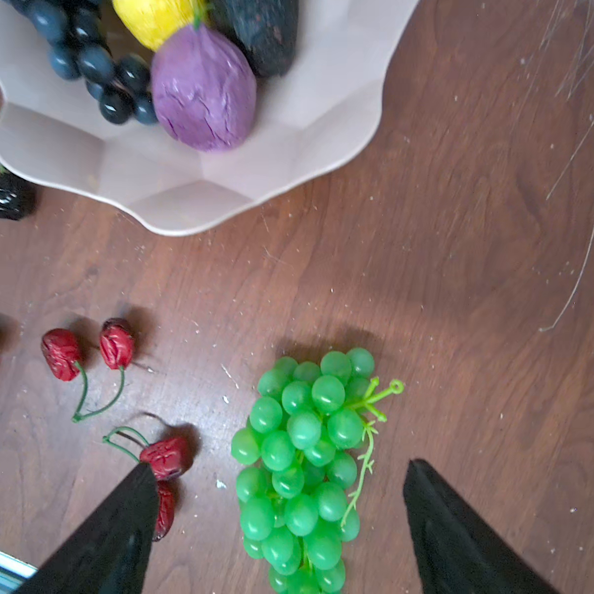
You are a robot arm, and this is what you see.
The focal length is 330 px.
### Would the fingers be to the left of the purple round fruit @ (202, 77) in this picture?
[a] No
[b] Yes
a

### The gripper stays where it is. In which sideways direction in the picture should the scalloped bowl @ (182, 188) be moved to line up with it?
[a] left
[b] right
b

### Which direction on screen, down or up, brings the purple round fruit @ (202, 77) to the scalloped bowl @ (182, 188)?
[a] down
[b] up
a

